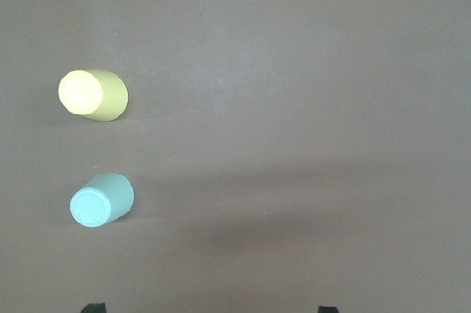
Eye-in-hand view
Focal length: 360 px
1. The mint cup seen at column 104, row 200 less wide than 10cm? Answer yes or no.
Yes.
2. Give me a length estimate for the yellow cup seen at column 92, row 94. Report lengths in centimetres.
9.7
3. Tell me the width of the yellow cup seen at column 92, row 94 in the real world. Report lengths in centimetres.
6.2
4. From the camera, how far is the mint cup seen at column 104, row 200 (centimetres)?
48.3
